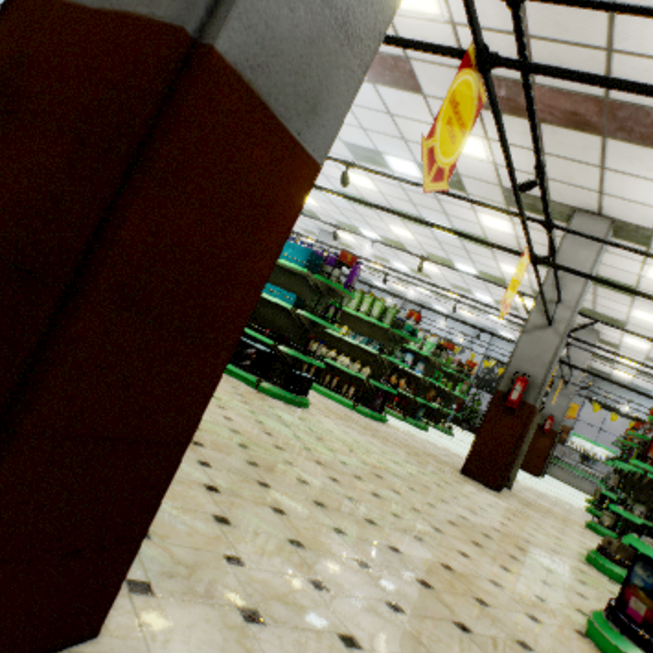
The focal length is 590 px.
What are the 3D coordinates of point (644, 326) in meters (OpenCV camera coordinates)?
(8.54, -0.02, 15.26)

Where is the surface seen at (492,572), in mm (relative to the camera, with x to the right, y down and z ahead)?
(1279, 1876, 4505)

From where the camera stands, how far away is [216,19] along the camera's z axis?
51.9 inches

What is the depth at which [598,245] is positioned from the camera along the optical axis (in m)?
9.75

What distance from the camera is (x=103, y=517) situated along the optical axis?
1.62m

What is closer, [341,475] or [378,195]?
[341,475]

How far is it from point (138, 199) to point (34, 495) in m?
0.71

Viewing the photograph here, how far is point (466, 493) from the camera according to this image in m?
7.97

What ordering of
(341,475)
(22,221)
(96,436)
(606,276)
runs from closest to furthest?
(22,221)
(96,436)
(341,475)
(606,276)

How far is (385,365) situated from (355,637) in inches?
408

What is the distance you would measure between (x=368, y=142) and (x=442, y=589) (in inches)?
374

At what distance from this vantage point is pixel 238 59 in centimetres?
138

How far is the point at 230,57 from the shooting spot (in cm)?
136

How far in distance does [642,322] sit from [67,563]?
1618 cm

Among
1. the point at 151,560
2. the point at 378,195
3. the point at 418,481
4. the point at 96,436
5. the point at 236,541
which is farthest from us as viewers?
the point at 378,195

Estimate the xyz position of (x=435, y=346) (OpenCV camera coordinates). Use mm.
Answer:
(3024, 529, 16049)

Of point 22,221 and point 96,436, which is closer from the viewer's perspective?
point 22,221

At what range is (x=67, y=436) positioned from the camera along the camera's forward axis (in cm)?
140

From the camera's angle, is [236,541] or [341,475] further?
[341,475]

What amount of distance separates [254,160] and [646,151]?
737 centimetres

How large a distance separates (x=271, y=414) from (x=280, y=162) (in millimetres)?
5743

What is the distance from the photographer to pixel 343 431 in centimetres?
859

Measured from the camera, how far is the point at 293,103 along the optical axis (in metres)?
1.61
